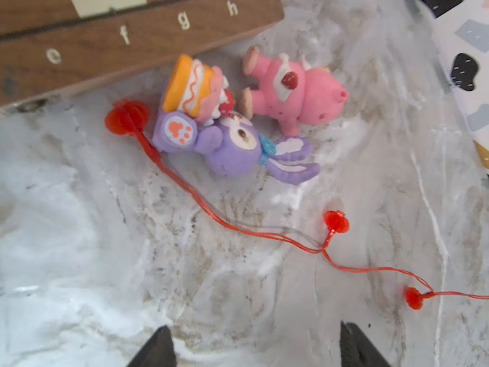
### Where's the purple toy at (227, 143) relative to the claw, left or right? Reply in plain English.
With the gripper as reference, the purple toy at (227, 143) sits to the left.

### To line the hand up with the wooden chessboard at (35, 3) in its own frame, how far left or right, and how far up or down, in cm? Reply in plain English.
To line the gripper up with the wooden chessboard at (35, 3) in its own frame, it should move 7.6cm left and 9.4cm up.

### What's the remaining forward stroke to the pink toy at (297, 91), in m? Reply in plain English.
Measured along the approach axis, the fingertips are short of the pink toy at (297, 91) by 0.101m.

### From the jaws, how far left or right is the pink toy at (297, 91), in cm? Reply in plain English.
The side offset from the fingertips to the pink toy at (297, 91) works out to 2.1cm right.

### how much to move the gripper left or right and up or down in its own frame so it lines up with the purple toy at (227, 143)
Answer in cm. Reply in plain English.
In the gripper frame, pointing the fingers straight at the purple toy at (227, 143) calls for a shift of 1.5cm left and 4.1cm up.

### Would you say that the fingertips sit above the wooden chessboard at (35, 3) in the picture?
No.

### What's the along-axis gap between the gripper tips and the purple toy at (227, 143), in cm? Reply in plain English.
Projected onto the approach axis, the distance from the fingertips to the purple toy at (227, 143) comes to 6.6cm.

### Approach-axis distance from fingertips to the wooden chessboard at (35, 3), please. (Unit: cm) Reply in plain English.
To be level with the wooden chessboard at (35, 3), the gripper must still advance 4.9cm.

